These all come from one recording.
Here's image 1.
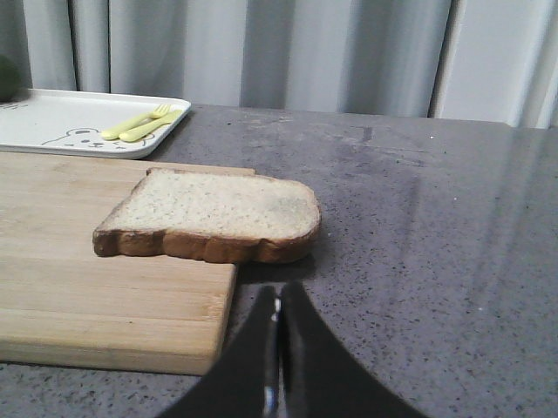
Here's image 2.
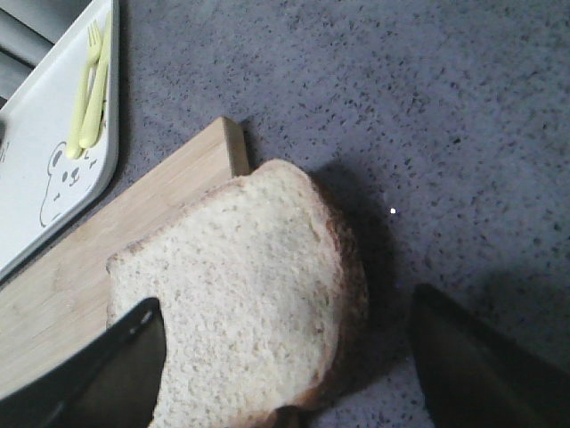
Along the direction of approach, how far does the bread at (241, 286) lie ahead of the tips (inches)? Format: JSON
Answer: {"value_in": 2.1}
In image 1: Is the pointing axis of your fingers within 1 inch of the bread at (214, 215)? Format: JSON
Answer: {"value": false}
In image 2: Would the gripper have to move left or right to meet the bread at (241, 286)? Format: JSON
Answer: {"value": "left"}
